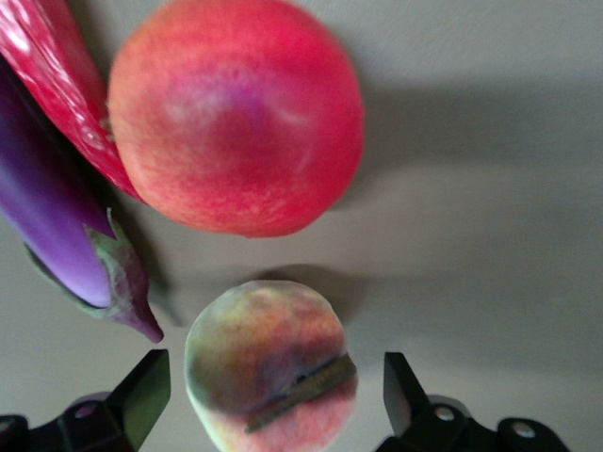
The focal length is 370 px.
**Question:** distance from the surface at column 369, row 427 to the surface at column 39, row 285? Round it. Tell me briefly.
**Answer:** Roughly 22cm in a straight line.

**Question:** distance from the surface at column 56, row 187 to the surface at column 246, row 169? Round it. Tell me briefly.
**Answer:** Roughly 11cm in a straight line.

**Question:** distance from the surface at column 70, row 145 to the surface at column 156, row 405? Round it. Tell me briefly.
**Answer:** Roughly 12cm in a straight line.

